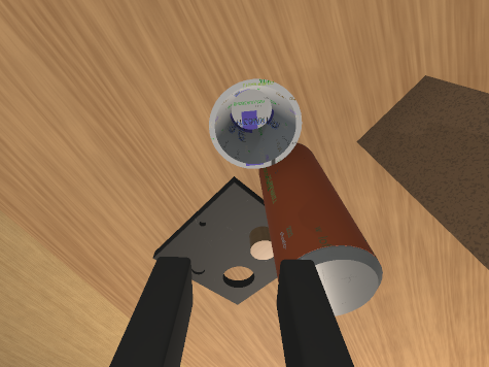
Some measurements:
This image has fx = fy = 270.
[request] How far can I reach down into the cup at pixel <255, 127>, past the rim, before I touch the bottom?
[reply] 4.2 cm
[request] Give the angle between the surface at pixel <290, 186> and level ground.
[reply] 90 deg
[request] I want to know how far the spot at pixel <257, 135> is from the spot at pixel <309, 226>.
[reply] 10.2 cm
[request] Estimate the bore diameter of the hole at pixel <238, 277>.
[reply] 3.7 cm
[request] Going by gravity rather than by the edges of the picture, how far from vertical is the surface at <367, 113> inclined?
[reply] 90 deg
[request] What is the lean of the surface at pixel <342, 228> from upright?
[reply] 0 deg
